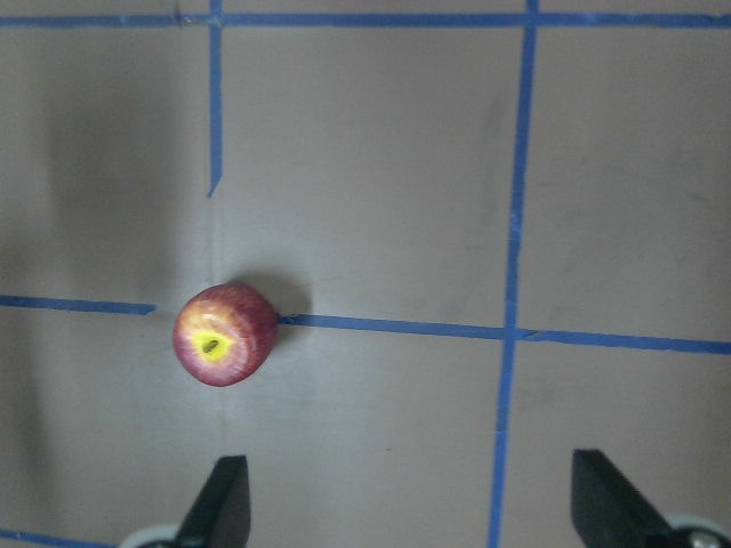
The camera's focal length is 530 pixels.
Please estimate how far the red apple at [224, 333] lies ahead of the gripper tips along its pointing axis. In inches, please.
9.2 inches
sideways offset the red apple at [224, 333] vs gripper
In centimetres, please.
left by 11.9 centimetres
